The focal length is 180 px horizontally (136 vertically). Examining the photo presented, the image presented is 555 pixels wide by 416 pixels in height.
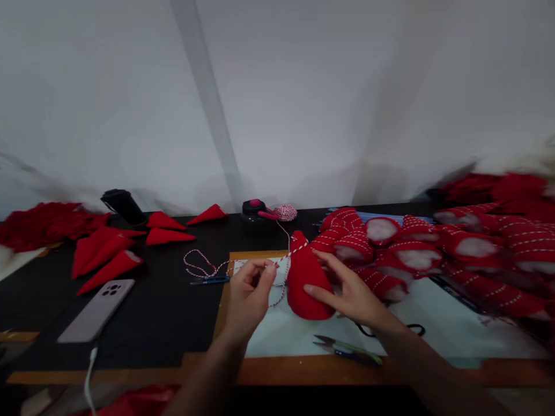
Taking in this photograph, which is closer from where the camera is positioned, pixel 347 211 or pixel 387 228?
pixel 387 228

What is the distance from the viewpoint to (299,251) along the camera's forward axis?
0.890 ft

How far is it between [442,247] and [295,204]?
1.482 feet

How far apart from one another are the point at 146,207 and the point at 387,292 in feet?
3.15

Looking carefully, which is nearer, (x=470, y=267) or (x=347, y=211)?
(x=470, y=267)

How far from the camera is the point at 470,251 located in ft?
1.37

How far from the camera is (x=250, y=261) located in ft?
0.88

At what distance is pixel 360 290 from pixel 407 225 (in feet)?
1.02

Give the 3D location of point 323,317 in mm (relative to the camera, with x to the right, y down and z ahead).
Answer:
(61, 198, 257)

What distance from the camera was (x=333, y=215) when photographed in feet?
2.13

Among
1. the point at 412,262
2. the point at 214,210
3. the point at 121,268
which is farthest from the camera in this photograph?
the point at 214,210

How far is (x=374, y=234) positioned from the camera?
0.49 m

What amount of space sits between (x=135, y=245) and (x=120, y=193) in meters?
0.27

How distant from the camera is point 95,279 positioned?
1.462ft

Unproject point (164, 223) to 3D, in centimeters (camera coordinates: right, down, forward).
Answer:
(-45.1, 8.3, 68.1)

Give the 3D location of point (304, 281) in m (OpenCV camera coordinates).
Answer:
(0.037, 0.140, 0.268)

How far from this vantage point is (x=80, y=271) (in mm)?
489

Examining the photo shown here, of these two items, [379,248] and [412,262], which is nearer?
[412,262]

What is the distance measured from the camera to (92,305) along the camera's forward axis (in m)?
0.40

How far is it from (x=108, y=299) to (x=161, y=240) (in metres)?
0.23

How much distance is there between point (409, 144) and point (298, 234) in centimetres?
69.9

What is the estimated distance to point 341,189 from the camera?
727 millimetres

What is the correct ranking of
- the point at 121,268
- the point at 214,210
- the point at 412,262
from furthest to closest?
the point at 214,210 > the point at 121,268 > the point at 412,262
